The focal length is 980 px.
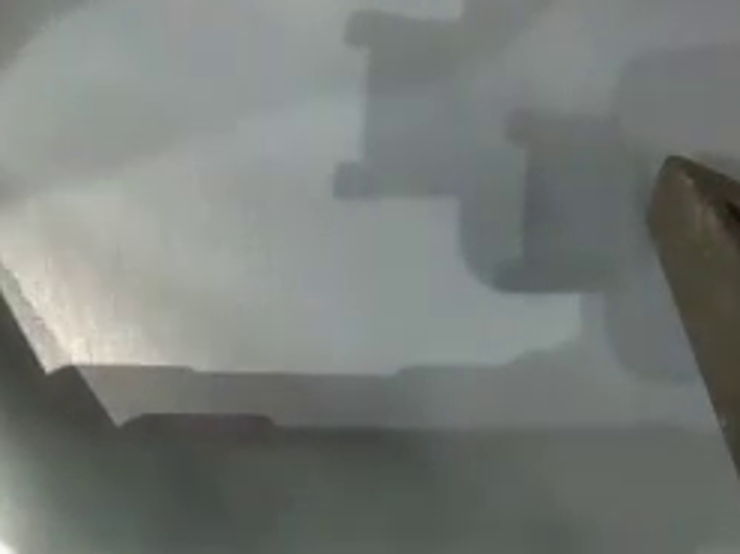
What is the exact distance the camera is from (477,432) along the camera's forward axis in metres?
0.14

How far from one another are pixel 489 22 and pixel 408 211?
1.13 inches

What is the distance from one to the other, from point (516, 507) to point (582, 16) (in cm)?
6.9

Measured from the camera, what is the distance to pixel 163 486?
5.58 inches

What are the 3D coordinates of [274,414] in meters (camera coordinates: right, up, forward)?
(-0.014, -0.020, 0.143)

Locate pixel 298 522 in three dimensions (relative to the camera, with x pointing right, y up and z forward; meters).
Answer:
(-0.011, -0.035, 0.144)

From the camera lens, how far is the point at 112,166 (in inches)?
5.50

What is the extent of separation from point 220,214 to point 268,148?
0.01 m

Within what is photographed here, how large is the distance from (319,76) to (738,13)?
0.06 metres

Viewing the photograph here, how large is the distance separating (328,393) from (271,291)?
1.7cm

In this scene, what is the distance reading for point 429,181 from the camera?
0.14 metres

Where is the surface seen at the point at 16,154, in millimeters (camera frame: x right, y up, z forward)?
(-52, 18, 139)

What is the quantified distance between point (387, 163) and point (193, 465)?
5.2 centimetres

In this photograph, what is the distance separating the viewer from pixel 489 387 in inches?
5.70

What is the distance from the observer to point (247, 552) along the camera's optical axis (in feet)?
0.47

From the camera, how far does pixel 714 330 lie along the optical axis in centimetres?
12.0

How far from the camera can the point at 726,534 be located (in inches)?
5.82

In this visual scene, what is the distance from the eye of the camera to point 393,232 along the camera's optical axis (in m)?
0.14
